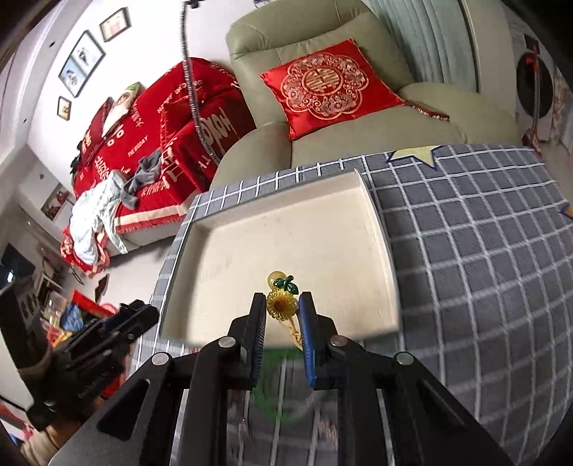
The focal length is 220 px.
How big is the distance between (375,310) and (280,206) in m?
0.203

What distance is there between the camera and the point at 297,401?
175 millimetres

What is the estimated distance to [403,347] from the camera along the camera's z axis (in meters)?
0.163

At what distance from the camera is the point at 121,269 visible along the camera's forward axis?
5.615 feet

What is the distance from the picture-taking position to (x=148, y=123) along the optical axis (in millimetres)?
1204

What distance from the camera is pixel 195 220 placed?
36.8cm

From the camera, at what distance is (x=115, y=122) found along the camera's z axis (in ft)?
3.755

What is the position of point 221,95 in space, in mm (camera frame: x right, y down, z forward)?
(-341, -857, 1025)

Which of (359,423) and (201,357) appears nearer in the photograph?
(359,423)

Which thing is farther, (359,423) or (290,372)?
(290,372)

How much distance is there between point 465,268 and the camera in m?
0.170

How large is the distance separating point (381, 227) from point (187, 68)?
678mm

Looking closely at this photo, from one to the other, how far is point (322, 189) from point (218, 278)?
0.640 feet

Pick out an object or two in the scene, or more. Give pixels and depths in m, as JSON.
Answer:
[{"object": "sunflower charm", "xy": [282, 305], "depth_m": 0.122}, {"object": "checked tablecloth", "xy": [466, 251], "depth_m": 0.178}]

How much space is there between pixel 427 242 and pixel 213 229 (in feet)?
1.079

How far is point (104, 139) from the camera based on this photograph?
1265 millimetres

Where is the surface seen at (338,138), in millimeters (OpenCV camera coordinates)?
(165, -301, 559)

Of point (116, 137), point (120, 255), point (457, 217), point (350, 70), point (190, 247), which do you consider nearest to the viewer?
point (457, 217)
